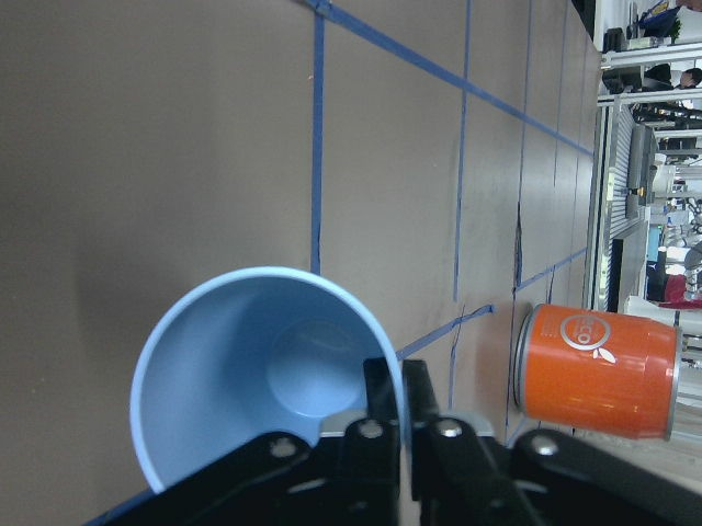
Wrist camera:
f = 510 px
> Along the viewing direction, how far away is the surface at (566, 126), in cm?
It's about 93.4 cm away.
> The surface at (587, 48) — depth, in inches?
I'd say 40.8 in.
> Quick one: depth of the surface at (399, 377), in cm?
It's about 14.1 cm away.
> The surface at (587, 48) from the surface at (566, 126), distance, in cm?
roughly 22.8 cm
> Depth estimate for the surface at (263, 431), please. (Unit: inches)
Depth: 8.1 in.
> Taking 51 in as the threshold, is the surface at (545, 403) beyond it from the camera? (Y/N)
N
